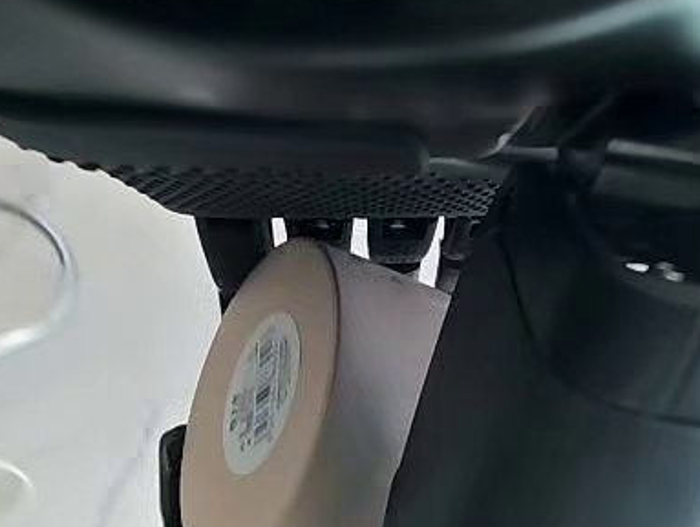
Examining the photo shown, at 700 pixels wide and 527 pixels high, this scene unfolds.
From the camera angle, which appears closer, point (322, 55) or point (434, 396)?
point (322, 55)

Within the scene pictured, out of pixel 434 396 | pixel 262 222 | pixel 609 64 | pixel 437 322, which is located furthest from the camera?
pixel 262 222

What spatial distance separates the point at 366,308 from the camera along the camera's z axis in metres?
0.094

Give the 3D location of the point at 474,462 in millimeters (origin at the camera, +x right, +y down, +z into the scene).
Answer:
(16, 25, 67)

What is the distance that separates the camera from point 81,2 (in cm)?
5.1

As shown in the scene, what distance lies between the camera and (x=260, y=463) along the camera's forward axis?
3.69 inches

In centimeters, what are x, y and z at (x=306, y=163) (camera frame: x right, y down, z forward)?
(-0.5, -1.2, 6.7)

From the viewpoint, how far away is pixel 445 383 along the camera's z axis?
7.2cm

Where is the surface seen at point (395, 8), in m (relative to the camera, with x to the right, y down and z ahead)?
(0.004, -0.022, 0.050)

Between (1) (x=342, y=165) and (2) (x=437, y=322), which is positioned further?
(2) (x=437, y=322)

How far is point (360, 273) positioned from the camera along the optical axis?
0.100 metres

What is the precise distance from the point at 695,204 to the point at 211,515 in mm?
95

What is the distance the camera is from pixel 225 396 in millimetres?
113

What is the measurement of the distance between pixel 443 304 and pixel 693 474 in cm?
5.2

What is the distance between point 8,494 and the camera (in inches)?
16.68

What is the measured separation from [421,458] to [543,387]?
0.023 m

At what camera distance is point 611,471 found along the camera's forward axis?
2.32 inches

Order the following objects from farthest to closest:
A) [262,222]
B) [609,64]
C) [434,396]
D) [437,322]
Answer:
[262,222] → [437,322] → [434,396] → [609,64]

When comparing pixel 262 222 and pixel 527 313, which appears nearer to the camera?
pixel 527 313

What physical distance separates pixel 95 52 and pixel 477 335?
50mm

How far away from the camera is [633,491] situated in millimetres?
59

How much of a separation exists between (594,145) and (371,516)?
63 mm
